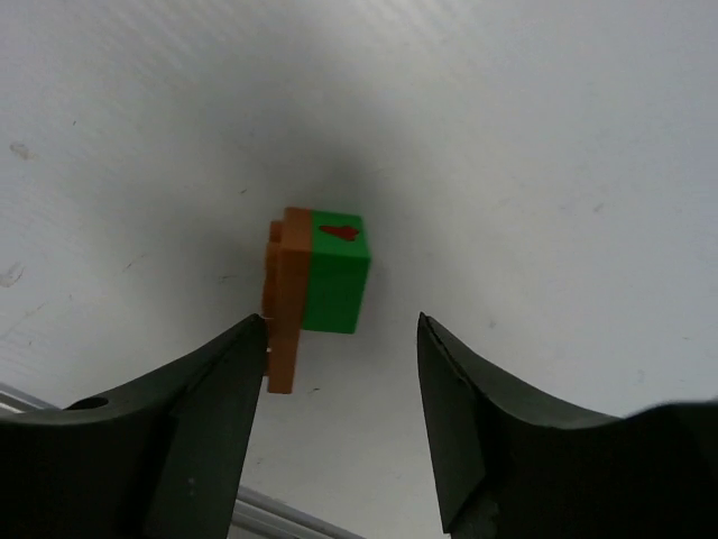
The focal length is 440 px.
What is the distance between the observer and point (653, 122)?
0.157m

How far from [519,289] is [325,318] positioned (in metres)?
0.093

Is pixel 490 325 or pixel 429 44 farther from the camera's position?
pixel 490 325

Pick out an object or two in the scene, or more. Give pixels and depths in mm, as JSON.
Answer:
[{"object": "orange-brown lego", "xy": [286, 299], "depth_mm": 142}, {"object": "green lego", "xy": [334, 273], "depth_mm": 139}]

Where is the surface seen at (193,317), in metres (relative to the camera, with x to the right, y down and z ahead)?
(-0.069, 0.017, 0.182)

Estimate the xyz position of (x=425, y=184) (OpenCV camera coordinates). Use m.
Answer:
(0.024, -0.033, 0.161)

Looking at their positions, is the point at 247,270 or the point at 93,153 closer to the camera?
the point at 93,153

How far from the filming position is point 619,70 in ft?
0.478

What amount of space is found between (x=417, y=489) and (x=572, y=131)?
8.73 inches

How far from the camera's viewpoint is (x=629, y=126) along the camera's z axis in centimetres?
15.7

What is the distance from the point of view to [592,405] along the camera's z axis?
0.245 meters

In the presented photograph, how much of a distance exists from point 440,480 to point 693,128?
0.156 metres

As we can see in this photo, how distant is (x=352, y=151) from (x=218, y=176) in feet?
0.155

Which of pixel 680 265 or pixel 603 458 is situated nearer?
pixel 603 458

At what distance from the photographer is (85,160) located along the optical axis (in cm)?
14.4

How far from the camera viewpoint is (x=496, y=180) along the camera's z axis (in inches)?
6.40

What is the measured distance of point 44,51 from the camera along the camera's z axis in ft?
0.415

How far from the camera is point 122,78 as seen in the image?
13.2 cm
